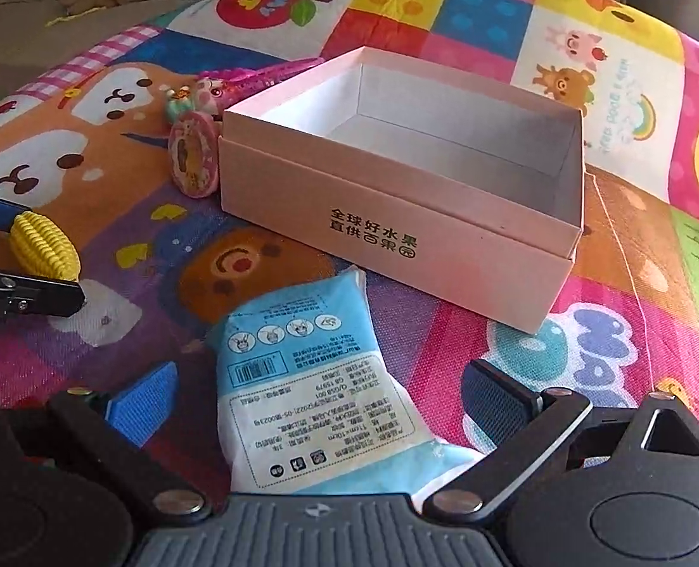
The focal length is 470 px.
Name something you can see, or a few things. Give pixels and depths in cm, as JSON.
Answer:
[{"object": "blue tissue pack", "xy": [305, 393], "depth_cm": 14.5}, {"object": "empty pink box", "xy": [407, 178], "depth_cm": 22.3}]

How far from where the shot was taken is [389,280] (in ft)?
0.848

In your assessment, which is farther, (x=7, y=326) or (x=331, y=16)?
(x=331, y=16)

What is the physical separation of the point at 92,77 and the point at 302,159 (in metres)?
0.323

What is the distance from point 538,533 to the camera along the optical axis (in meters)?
0.051

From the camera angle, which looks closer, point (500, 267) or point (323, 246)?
point (500, 267)

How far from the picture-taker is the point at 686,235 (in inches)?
14.49

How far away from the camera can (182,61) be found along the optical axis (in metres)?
0.446

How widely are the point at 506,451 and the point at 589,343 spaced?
0.634 ft

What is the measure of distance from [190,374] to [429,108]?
303mm

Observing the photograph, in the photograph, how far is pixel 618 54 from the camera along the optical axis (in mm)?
428

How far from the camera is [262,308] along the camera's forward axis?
0.554 feet

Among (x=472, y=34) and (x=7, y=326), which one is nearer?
(x=7, y=326)

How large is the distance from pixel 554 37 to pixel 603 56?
0.061 m

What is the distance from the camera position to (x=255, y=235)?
27.4 cm

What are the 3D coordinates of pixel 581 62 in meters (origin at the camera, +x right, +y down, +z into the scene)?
(0.260, -0.237, 0.433)

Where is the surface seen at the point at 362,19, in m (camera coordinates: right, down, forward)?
(0.018, -0.291, 0.466)

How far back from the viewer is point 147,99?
1.301 ft
